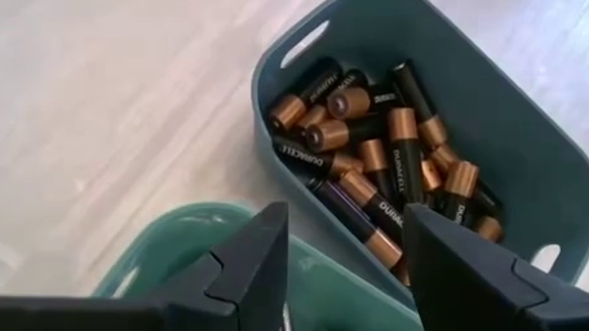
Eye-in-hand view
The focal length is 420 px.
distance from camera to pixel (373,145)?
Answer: Looks like 207 millimetres.
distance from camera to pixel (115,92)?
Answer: Looks like 202 millimetres.
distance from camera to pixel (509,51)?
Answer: Looks like 274 millimetres.
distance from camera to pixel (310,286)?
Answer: Looks like 173 millimetres.
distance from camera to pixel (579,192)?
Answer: Looks like 190 millimetres.
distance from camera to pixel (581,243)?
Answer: Looks like 180 millimetres.
